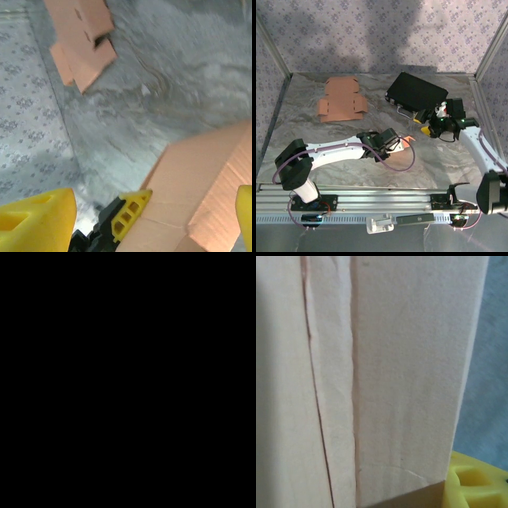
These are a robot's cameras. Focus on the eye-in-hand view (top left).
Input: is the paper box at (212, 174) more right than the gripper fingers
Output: yep
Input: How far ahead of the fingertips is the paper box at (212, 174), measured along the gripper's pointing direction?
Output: approx. 66 mm
